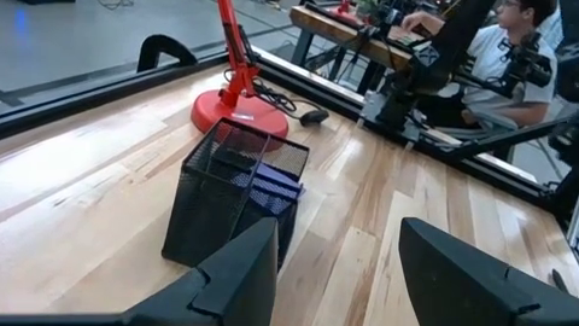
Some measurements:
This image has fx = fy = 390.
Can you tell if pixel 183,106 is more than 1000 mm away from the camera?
no

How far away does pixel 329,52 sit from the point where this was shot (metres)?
2.380 m

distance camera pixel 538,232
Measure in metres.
0.636 m

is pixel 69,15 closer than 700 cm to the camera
yes

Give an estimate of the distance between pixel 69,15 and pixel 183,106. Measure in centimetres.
307.7 cm

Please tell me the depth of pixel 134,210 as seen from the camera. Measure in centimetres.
38.9 cm

